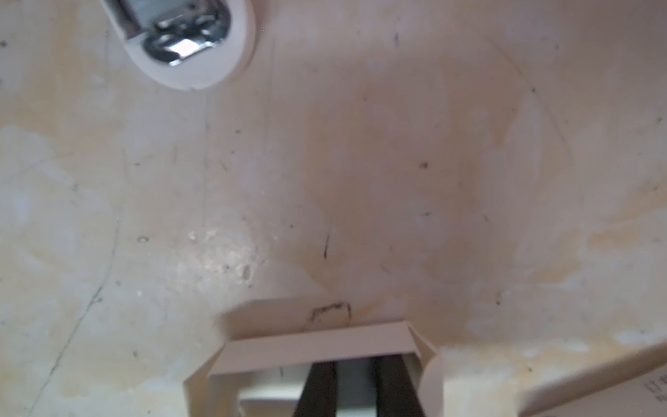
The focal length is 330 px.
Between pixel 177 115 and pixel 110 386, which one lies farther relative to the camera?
pixel 110 386

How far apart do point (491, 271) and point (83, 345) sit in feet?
0.395

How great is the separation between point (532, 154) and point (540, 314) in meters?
0.047

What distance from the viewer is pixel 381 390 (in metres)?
0.076

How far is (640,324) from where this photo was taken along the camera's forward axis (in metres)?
0.098

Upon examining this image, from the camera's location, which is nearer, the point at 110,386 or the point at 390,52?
the point at 390,52

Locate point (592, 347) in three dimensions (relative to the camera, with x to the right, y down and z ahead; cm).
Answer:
(8.1, 4.0, 10.1)

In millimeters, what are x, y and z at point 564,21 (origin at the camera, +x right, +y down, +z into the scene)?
(55, -42, 71)

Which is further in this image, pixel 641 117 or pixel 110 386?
pixel 110 386

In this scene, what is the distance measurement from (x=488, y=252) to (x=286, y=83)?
0.069 metres

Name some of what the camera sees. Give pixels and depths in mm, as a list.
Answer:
- open cardboard tray (313, 342): 95 mm

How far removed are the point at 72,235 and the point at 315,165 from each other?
6.8 cm

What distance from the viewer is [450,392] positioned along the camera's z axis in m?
0.108

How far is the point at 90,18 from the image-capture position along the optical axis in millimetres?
74

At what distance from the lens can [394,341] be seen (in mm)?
90

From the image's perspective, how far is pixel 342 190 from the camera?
86 mm

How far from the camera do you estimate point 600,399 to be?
103 mm

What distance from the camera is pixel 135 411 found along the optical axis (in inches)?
4.44
